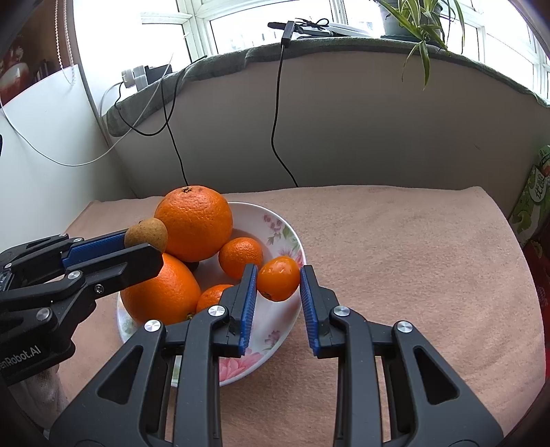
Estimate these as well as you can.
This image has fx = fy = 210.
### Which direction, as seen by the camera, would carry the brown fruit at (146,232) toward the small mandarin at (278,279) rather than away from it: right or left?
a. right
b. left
a.

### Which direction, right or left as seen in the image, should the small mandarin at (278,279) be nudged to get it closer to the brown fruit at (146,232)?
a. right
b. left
b.

